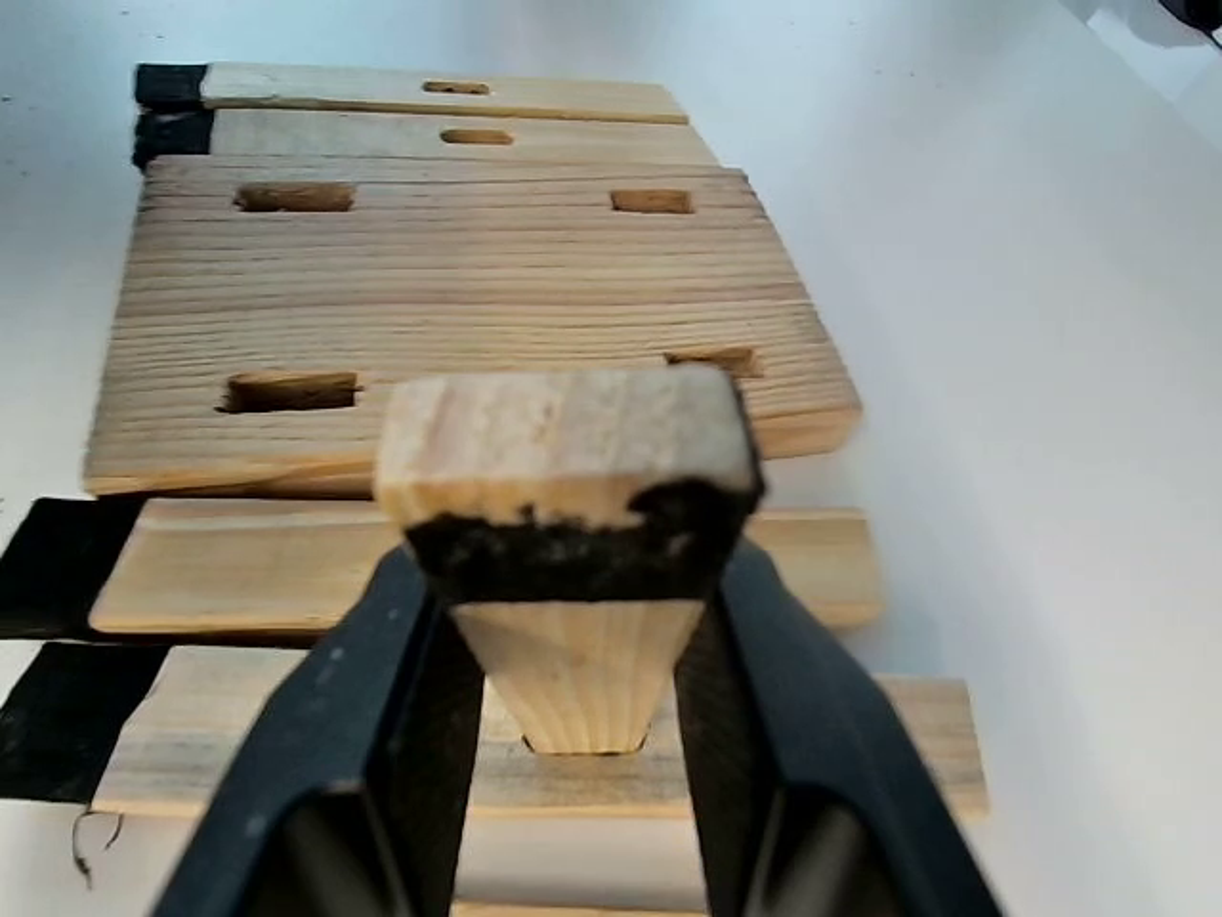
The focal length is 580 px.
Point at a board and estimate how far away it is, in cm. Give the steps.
Pixel: (405, 276)
Opposite edges: (116, 324), (828, 337)
Apparent span = √((828 − 116)² + (337 − 324)²) = 712 px
Real span ≈ 20.2 cm
Distance = focal length × real span / apparent span = 580 × 20.2 / 712 = 16.5 cm
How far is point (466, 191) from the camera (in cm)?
19.6
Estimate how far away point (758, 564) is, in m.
0.075
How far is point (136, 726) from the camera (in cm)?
11.7
